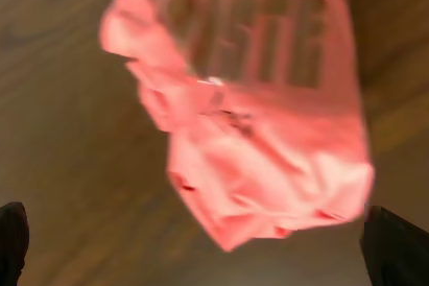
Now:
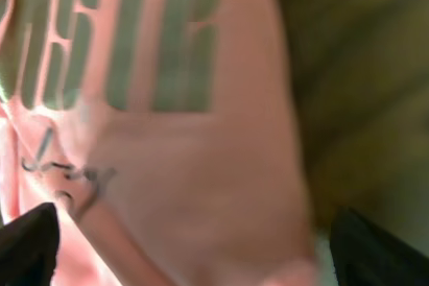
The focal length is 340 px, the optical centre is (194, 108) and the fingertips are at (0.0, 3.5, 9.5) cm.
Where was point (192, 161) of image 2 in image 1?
[306, 111]
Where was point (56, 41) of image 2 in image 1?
[225, 43]
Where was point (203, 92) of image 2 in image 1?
[315, 78]
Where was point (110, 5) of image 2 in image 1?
[260, 26]
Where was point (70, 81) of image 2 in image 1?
[236, 67]
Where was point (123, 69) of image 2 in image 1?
[268, 62]
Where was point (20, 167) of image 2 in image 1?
[195, 113]
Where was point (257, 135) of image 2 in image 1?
[341, 102]
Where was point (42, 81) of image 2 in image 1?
[216, 65]
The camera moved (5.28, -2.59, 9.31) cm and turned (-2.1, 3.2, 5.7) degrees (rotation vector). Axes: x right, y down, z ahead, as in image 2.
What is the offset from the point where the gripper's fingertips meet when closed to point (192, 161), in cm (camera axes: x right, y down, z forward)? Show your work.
Same point in image 1: (306, 111)
Lens distortion: small
Corrected for the turn = (306, 111) rotated by (2.1, -3.2, -5.7) degrees = (285, 89)
Shift in x = 285 − 192 = 93 px
Pixels from centre = 285 − 194 = 91 px
Depth = (focal length × move right − pixels from centre × move ahead) / shift = (340 × 5.28 − 91 × 9.31) / 93 = (1795.2 − 847.21) / 93 = 947.99 / 93 = 10.2 cm
Right of the camera = (x − centre x) × depth / focal length = (192 − 194) × 10.2 / 340 = -0.1 cm
Down from the camera = (y − centre y) × depth / focal length = (161 − 108) × 10.2 / 340 = 1.6 cm
From the fingertips = (right, down, depth) − fingertips = (-0.1, 1.6, 10.2) − (0.0, 3.5, 9.5) = (-0.1, -1.9, 0.7) cm
Between the fingers? maybe
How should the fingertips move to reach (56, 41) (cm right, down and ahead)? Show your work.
Same point in image 1: (225, 43)
Lens distortion: small
Corrected for the turn = (225, 43) rotated by (2.1, -3.2, -5.7) degrees = (199, 28)
Shift in x = 199 − 56 = 143 px
Pixels from centre = 199 − 194 = 5 px
Depth = (focal length × move right − pixels from centre × move ahead) / shift = (340 × 5.28 − 5 × 9.31) / 143 = (1795.2 − 46.55) / 143 = 1748.65 / 143 = 12.2 cm
Right of the camera = (x − centre x) × depth / focal length = (56 − 194) × 12.2 / 340 = -5.0 cm
Down from the camera = (y − centre y) × depth / focal length = (41 − 108) × 12.2 / 340 = -2.4 cm
From the fingertips = (right, down, depth) − fingertips = (-5.0, -2.4, 12.2) − (0.0, 3.5, 9.5) = (-5.0, -5.9, 2.7) cm
Between the fingers? no
